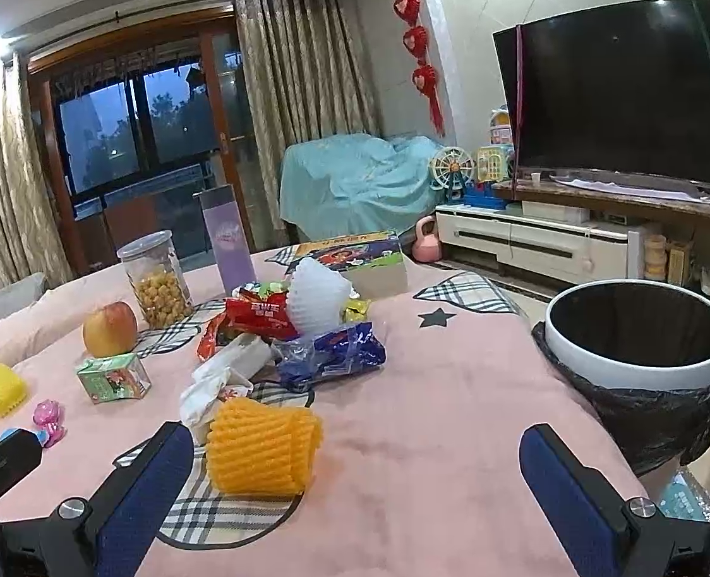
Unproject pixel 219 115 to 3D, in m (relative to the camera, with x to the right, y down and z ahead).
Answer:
(-0.973, -1.263, 2.500)

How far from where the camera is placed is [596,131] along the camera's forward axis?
1.221 m

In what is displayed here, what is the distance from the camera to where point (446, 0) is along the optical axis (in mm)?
1799

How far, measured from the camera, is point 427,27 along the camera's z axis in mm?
1891

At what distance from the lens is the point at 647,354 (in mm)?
353

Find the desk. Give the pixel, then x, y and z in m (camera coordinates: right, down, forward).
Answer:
[410, 543], at (0.031, 0.139, 0.179)

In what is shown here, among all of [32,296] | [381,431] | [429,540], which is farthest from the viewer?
[32,296]

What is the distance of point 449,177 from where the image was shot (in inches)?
78.08

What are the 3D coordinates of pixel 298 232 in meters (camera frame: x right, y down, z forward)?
(-0.395, -0.395, 2.694)

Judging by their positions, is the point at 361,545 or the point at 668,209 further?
the point at 668,209

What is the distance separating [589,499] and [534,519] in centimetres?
14.6

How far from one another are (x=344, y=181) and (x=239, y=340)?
1.895 m

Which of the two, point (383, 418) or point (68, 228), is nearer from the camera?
point (383, 418)

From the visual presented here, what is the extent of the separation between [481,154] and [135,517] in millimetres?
2048

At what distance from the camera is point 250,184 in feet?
8.950

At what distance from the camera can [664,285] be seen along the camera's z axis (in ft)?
1.081

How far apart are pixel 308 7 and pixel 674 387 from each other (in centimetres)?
312.8

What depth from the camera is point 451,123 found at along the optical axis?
207.2cm
